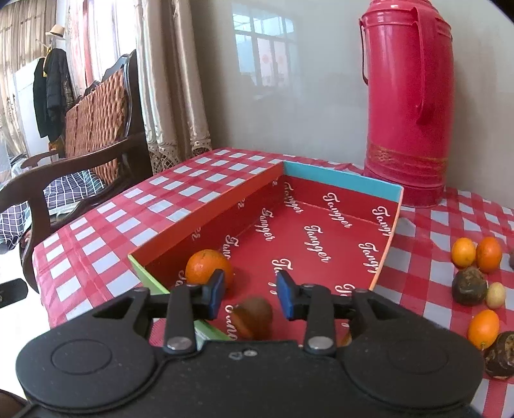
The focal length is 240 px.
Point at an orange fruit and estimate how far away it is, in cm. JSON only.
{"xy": [204, 261], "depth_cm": 19.2}
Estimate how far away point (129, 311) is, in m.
0.069
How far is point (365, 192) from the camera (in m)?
0.263
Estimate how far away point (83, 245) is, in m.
0.290
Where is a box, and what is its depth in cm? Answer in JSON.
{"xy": [325, 225], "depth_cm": 27.8}
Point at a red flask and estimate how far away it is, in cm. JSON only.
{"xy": [409, 52], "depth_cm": 19.2}
